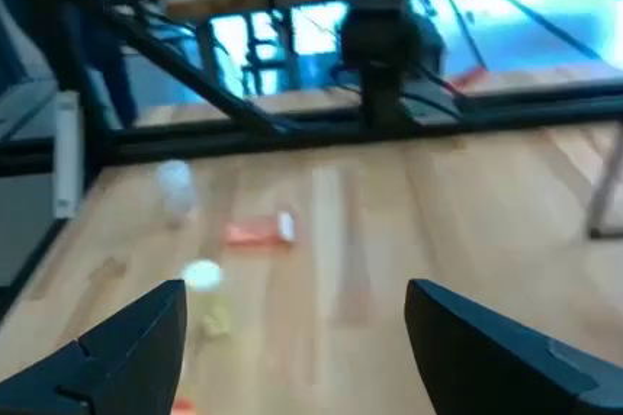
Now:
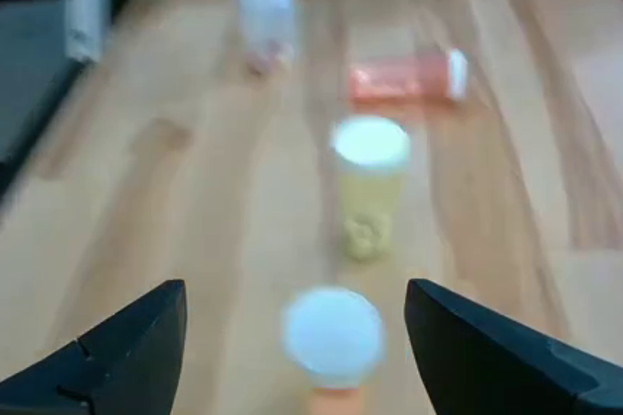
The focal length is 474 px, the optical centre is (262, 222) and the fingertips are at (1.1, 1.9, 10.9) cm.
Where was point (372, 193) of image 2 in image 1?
[226, 300]
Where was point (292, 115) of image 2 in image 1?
[192, 253]
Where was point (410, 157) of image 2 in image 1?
[255, 277]
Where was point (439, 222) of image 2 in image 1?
[264, 316]
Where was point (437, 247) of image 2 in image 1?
[259, 330]
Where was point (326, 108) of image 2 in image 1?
[214, 248]
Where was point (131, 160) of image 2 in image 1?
[88, 285]
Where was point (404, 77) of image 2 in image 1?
[261, 228]
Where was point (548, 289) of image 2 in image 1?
[313, 351]
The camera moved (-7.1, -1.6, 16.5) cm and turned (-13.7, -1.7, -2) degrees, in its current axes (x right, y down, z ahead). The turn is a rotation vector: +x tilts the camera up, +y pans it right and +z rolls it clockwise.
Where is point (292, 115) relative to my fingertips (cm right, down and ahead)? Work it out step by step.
Same point in image 1: (192, 253)
Lens distortion: small
With the camera's turn undone = (192, 253) rotated by (13.7, 1.7, 2) degrees = (206, 137)
Disparity in x = 206 - 292 = -86 px
Pixels from centre = 206 - 262 = -56 px
Depth = (focal length · move right - pixels from centre · move ahead) / disparity = (474 · (-7.1) - (-56) · 16.5) / (-86) = (-3365.4 - (-924)) / (-86) = -2441.4 / (-86) = 28.4 cm
Right of the camera = (x - centre x) · depth / focal length = (292 - 262) · 28.4 / 474 = 1.8 cm
Down from the camera = (y - centre y) · depth / focal length = (115 - 222) · 28.4 / 474 = -6.4 cm
Offset = (right, down, depth) - fingertips = (1.8, -6.4, 28.4) - (1.1, 1.9, 10.9) = (0.7, -8.3, 17.5) cm
Between the fingers? no
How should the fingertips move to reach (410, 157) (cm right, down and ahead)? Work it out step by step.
Same point in image 1: (255, 277)
Lens distortion: small
With the camera's turn undone = (255, 277) rotated by (13.7, 1.7, 2) degrees = (269, 163)
Disparity in x = 269 - 410 = -141 px
Pixels from centre = 269 - 262 = 7 px
Depth = (focal length · move right - pixels from centre · move ahead) / disparity = (474 · (-7.1) - 7 · 16.5) / (-141) = (-3365.4 - 115.5) / (-141) = -3480.9 / (-141) = 24.7 cm
Right of the camera = (x - centre x) · depth / focal length = (410 - 262) · 24.7 / 474 = 7.7 cm
Down from the camera = (y - centre y) · depth / focal length = (157 - 222) · 24.7 / 474 = -3.4 cm
Offset = (right, down, depth) - fingertips = (7.7, -3.4, 24.7) - (1.1, 1.9, 10.9) = (6.6, -5.3, 13.8) cm
Between the fingers? no
